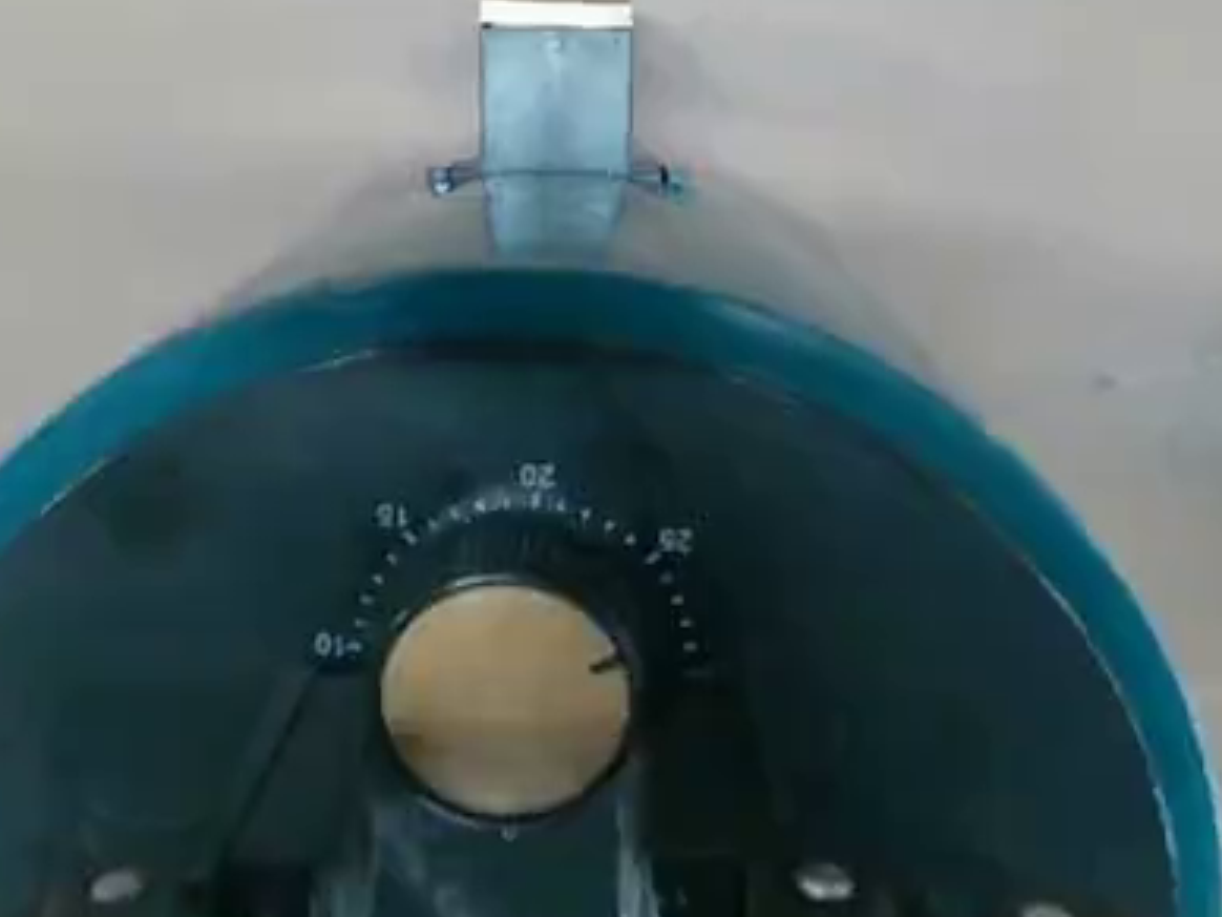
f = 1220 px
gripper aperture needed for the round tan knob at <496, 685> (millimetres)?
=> 30
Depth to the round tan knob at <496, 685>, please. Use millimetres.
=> 148
